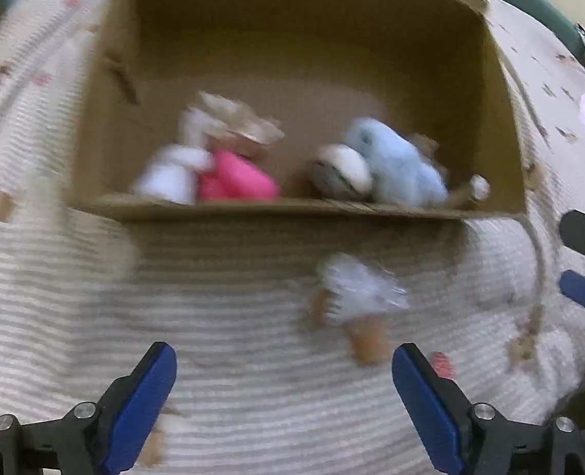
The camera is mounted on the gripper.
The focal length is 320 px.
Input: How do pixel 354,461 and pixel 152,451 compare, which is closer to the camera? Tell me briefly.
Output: Pixel 152,451 is nearer the lens.
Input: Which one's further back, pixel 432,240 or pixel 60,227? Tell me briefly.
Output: Pixel 432,240 is the farther one.
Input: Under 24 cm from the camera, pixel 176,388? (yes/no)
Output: yes
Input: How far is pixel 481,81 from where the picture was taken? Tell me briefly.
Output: Maybe 21.1 cm.
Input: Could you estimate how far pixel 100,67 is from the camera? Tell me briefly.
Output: Maybe 12.3 cm.
